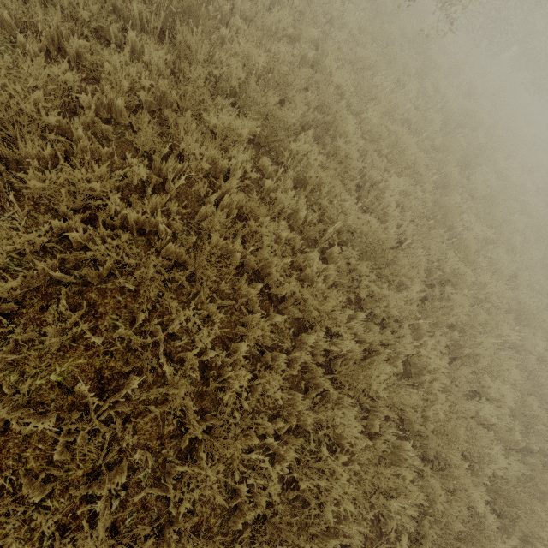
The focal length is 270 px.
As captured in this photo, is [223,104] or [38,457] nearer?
[38,457]

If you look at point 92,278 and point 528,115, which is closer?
point 92,278

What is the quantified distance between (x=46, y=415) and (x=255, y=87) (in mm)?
4754

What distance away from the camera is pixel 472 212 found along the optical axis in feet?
23.8

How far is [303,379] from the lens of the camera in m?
3.60

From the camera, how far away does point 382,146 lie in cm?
602

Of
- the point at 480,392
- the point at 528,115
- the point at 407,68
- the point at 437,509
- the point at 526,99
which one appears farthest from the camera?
the point at 526,99

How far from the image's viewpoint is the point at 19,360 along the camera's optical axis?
2.31 meters

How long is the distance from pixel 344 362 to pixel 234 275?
192cm

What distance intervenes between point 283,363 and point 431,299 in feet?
12.9

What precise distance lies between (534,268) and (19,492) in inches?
478

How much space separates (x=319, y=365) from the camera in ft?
12.5

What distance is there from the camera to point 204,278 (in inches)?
116

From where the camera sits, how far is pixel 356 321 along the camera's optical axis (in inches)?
153

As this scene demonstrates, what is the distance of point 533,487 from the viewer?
4.71 metres

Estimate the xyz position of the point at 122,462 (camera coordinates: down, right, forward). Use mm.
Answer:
(1661, -1329, 2410)

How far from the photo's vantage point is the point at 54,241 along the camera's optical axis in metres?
2.70

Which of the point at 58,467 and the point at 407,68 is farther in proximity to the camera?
the point at 407,68

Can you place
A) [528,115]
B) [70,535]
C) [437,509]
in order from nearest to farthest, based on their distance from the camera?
[70,535], [437,509], [528,115]

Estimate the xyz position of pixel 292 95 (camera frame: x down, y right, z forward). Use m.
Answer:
(-3.23, 0.33, 4.96)

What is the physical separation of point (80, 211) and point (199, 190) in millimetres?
1386

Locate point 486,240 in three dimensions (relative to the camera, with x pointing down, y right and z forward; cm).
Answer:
(-93, 588, 757)

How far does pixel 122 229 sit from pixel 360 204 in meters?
3.81
